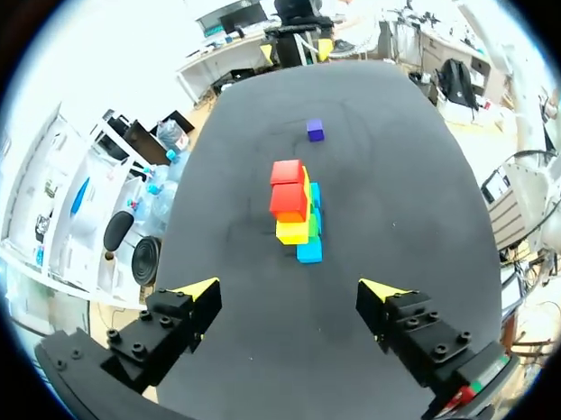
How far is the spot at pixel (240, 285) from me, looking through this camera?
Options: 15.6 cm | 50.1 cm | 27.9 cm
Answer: 27.9 cm
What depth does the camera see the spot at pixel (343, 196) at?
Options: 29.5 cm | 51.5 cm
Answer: 29.5 cm
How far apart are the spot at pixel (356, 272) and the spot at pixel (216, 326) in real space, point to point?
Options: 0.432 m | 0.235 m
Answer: 0.235 m
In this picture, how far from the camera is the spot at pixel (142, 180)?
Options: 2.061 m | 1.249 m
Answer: 1.249 m
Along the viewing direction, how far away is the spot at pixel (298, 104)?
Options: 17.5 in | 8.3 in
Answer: 17.5 in
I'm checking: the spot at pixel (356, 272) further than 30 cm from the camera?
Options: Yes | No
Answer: No
